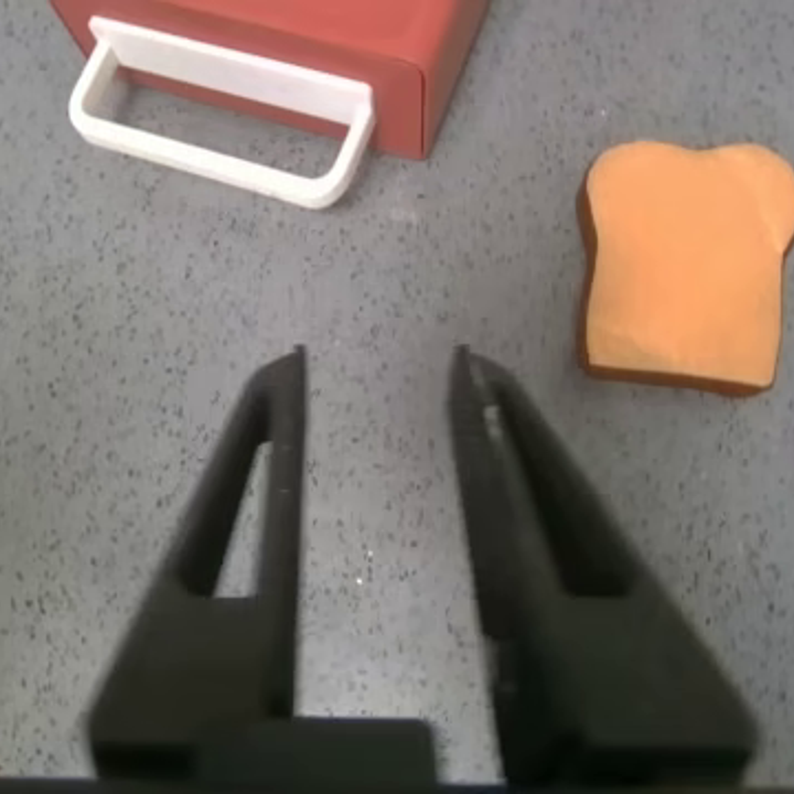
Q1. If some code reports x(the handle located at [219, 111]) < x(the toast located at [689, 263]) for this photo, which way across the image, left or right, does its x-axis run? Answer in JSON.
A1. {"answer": "right"}

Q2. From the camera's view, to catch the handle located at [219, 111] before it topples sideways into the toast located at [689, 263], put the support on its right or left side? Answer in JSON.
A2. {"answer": "right"}

